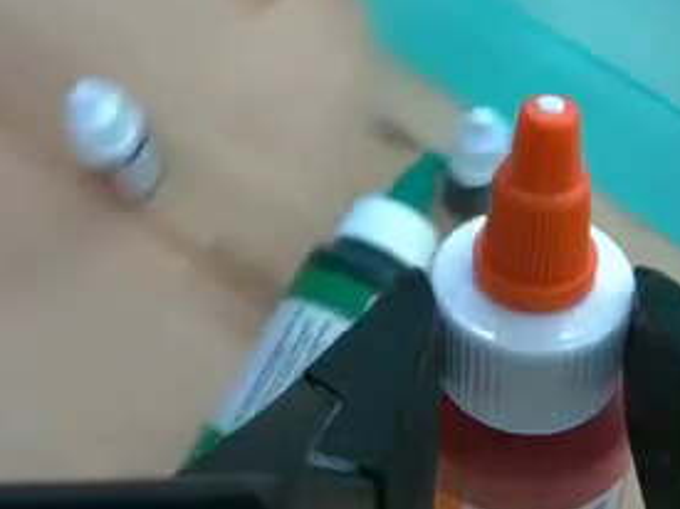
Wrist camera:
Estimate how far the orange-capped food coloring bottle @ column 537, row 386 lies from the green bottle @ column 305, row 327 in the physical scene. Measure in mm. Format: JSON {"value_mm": 119}
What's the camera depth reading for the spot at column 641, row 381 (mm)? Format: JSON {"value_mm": 91}
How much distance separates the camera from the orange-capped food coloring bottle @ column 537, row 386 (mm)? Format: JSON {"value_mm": 94}
